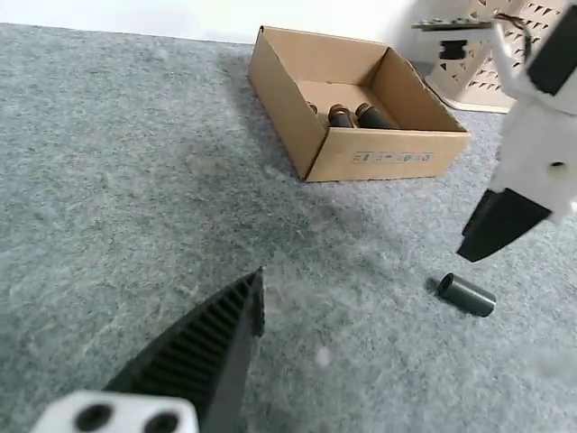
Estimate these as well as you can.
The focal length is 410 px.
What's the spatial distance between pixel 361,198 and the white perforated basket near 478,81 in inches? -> 10.6 inches.
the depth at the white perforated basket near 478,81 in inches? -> 19.0 inches.
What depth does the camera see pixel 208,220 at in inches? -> 10.4 inches.
